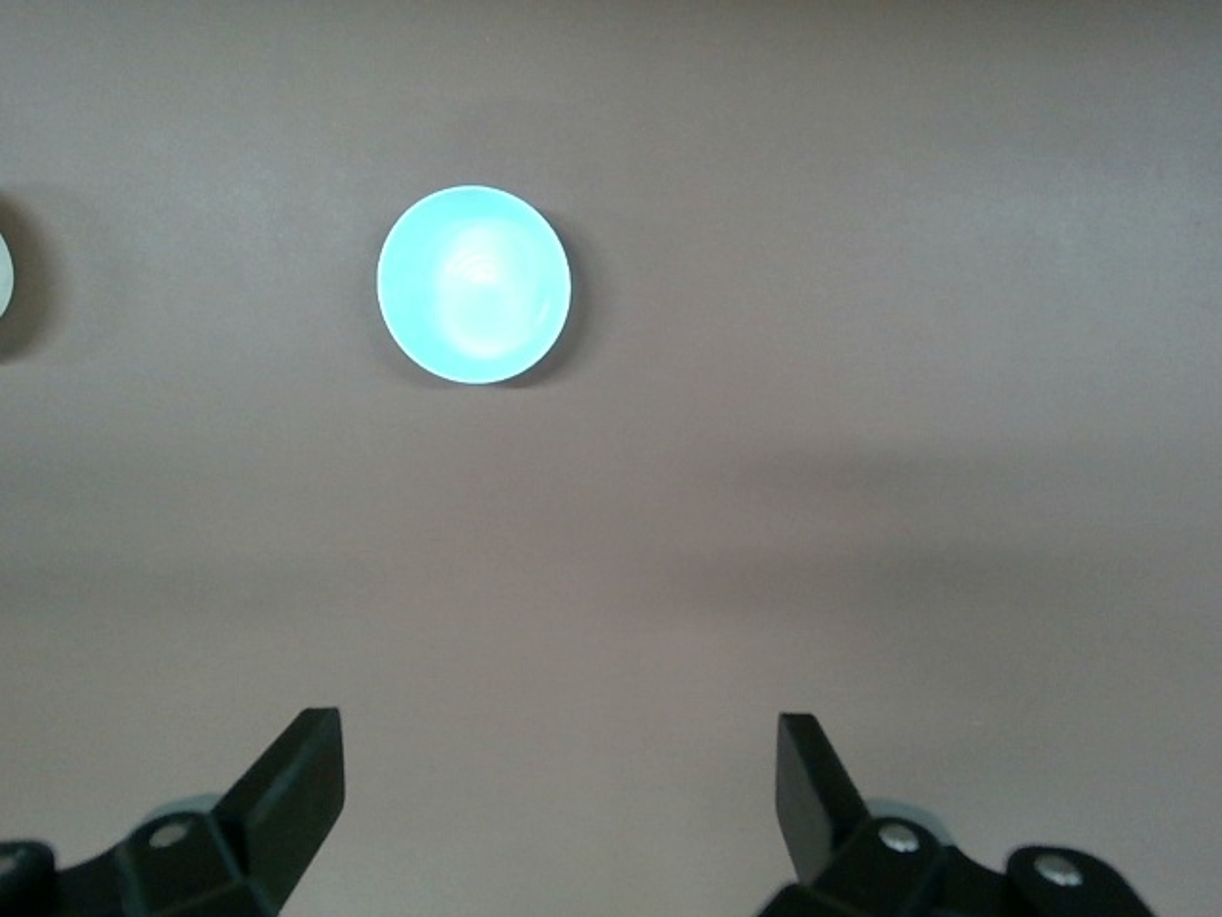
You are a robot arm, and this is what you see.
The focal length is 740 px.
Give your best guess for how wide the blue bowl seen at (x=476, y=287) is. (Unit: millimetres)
122 millimeters

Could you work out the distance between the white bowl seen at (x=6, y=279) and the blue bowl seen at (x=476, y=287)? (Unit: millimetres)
313 millimeters

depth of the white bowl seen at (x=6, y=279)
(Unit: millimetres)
489 millimeters

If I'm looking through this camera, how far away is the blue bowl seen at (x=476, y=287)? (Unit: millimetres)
493 millimeters

